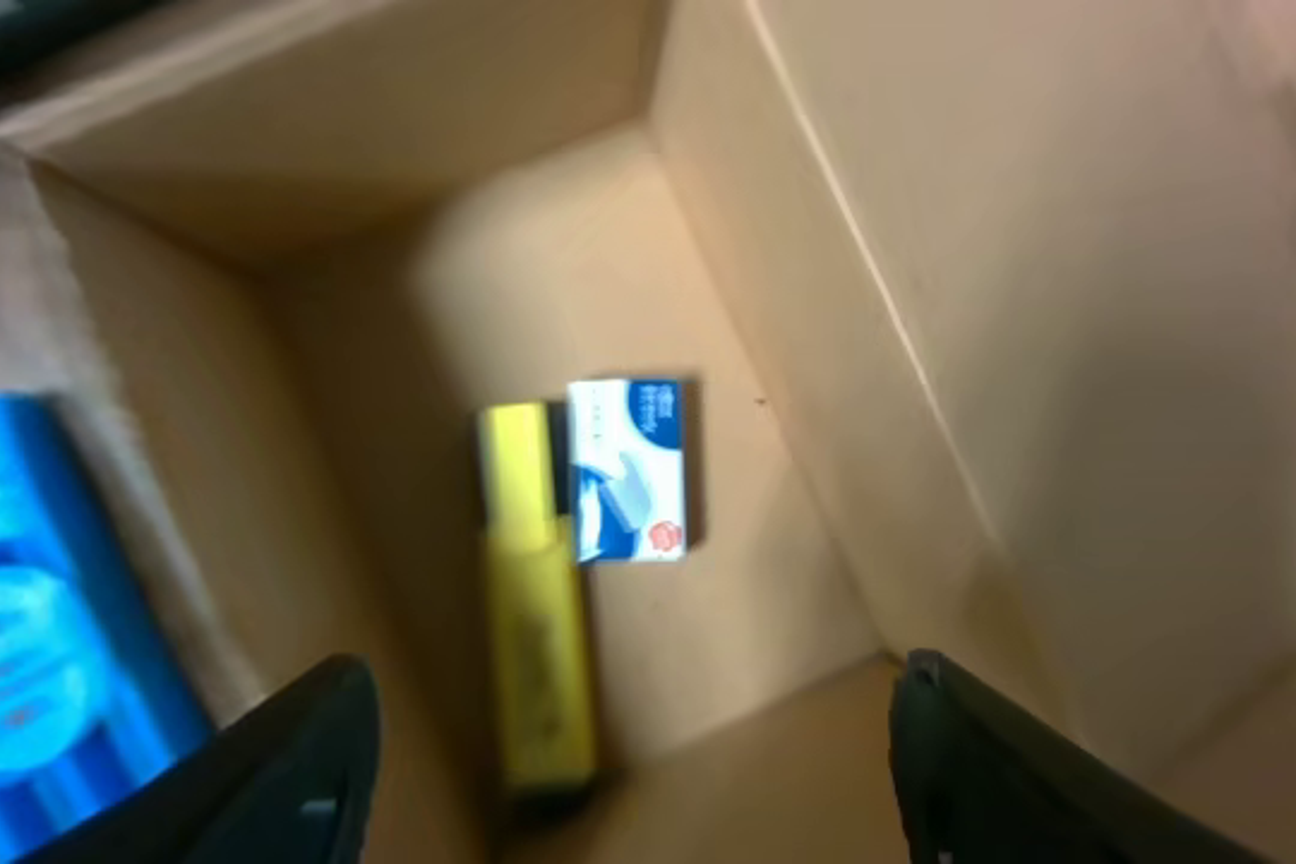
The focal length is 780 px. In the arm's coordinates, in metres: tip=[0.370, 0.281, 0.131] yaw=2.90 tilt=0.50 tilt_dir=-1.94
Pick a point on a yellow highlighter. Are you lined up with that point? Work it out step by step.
Yellow highlighter: pixel (529, 536)
Spot straight below the gripper: (601, 575)
Error right in the image ≈ -0.022 m
Error up in the image ≈ 0.012 m
Image right, in the arm's axes = (cos(yaw), sin(yaw)) = (cos(2.90), sin(2.90)) = (-0.971, 0.239)
Image up, in the arm's axes = (-sin(yaw), cos(yaw)) = (-0.239, -0.971)
Move = error right * image right + error up * image up = -0.022 * (-0.971, 0.239) + 0.012 * (-0.239, -0.971) = (0.018, -0.017) m
New position = tip + move = (0.370, 0.281) + (0.018, -0.017) = (0.388, 0.264) m
Distance to move = sqrt(0.018^2 + (-0.017)^2) = 0.025 m
Lined up (within 0.02 m)? 0.025 >= 0.02, so no
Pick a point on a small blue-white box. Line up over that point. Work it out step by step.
Small blue-white box: pixel (625, 409)
Spot straight below the gripper: (601, 575)
Error right in the image ≈ 0.006 m
Error up in the image ≈ 0.049 m
Image right, in the arm's axes = (cos(yaw), sin(yaw)) = (cos(2.90), sin(2.90)) = (-0.971, 0.239)
Image up, in the arm's axes = (-sin(yaw), cos(yaw)) = (-0.239, -0.971)
Move = error right * image right + error up * image up = 0.006 * (-0.971, 0.239) + 0.049 * (-0.239, -0.971) = (-0.018, -0.046) m
New position = tip + move = (0.370, 0.281) + (-0.018, -0.046) = (0.352, 0.235) m
Distance to move = sqrt((-0.018)^2 + (-0.046)^2) = 0.049 m
Lined up already (within 0.02 m)? 0.049 >= 0.02, so no
